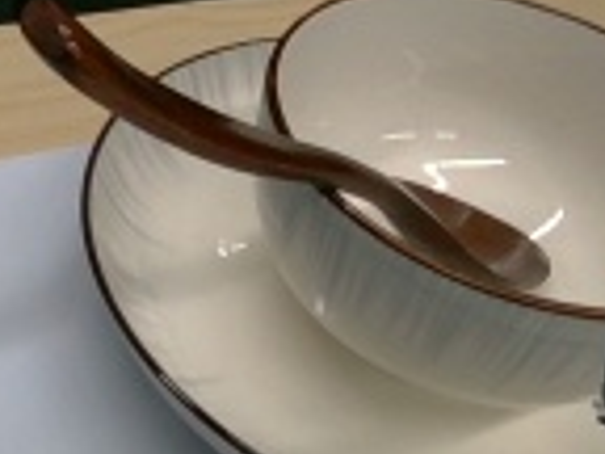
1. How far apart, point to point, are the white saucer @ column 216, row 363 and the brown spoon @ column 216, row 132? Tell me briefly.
approx 98 millimetres
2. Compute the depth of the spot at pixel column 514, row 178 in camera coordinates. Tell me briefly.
Maybe 261 millimetres.
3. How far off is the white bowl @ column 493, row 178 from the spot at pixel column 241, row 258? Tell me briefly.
Straight line: 71 millimetres.
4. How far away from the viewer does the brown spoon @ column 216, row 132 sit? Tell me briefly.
It's about 142 millimetres away.
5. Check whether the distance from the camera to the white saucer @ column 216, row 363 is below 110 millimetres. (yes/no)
no
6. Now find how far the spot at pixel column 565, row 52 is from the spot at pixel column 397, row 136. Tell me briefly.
Around 48 millimetres, point to point.
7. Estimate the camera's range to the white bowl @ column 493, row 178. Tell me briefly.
Close to 261 millimetres.
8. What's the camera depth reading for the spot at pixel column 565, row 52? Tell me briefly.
Its depth is about 257 millimetres.
